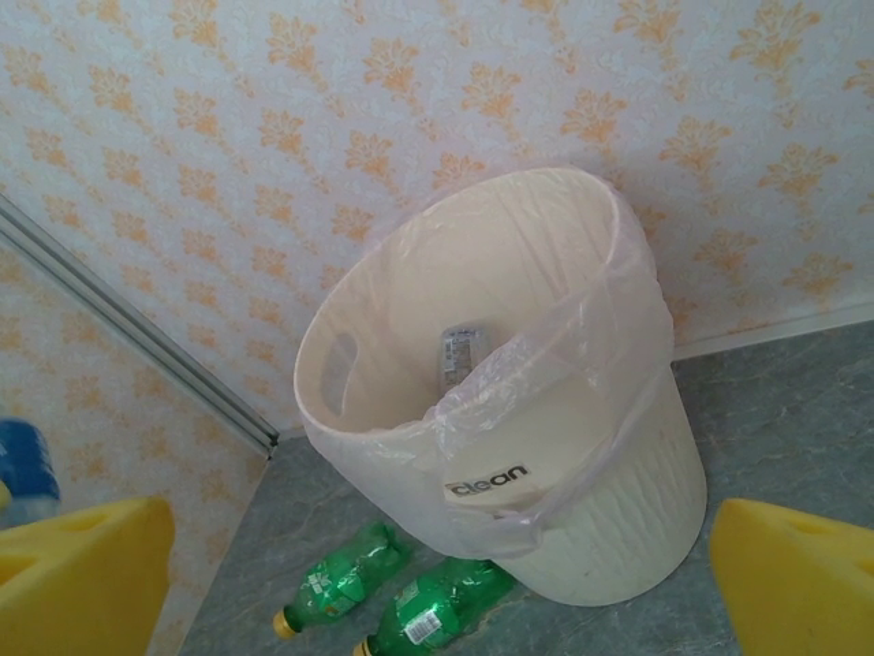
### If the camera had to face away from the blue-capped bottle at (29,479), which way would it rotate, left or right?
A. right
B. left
A. right

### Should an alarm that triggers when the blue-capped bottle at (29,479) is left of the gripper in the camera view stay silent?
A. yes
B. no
B. no

